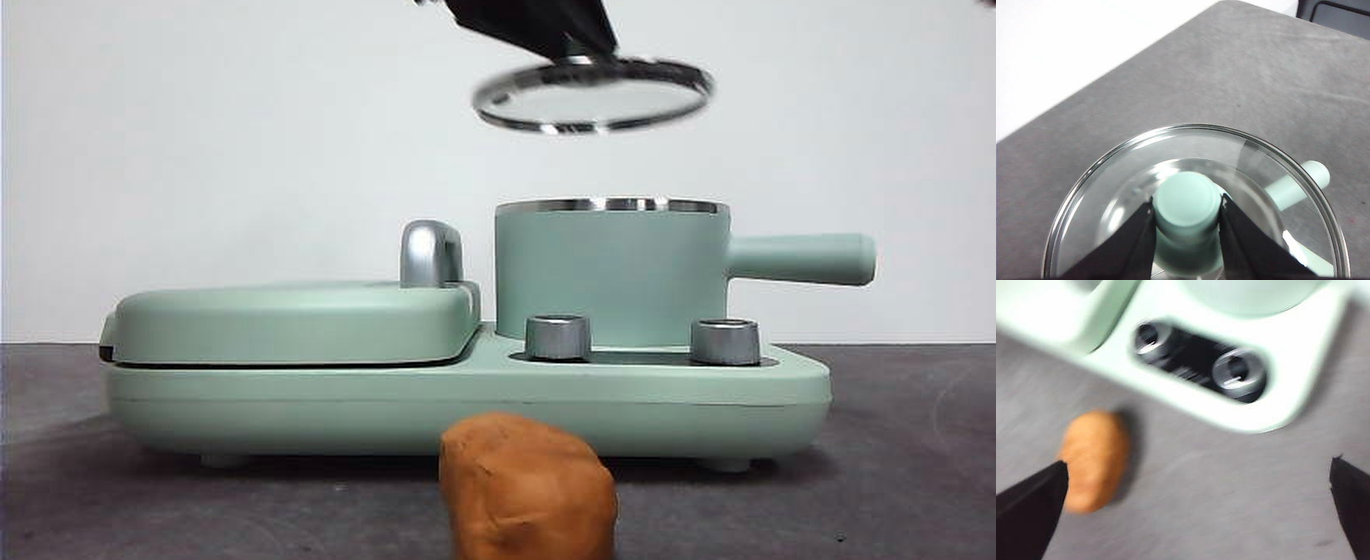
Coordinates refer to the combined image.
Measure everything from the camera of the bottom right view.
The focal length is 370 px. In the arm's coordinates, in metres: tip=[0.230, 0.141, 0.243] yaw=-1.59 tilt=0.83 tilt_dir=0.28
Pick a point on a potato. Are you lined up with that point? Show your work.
Potato: at (1096, 459)
Going straight down, the gripper lands at: (1276, 517)
Gap right in the image ~ -0.147 m
Gap up in the image ~ 0.045 m
Image right, in the arm's axes = (cos(yaw), sin(yaw)) = (cos(-1.59), sin(-1.59)) = (-0.019, -1.000)
Image up, in the arm's axes = (-sin(yaw), cos(yaw)) = (1.000, -0.019)
Move = gap right * image right + gap up * image up = -0.147 * (-0.019, -1.000) + 0.045 * (1.000, -0.019) = (0.048, 0.146) m
Goal = tip + move = (0.230, 0.141) + (0.048, 0.146) = (0.278, 0.287) m
Length of the move = sqrt(0.048**2 + 0.146**2) = 0.154 m
Lined up (within 0.02 m)? 0.154 >= 0.02, so no
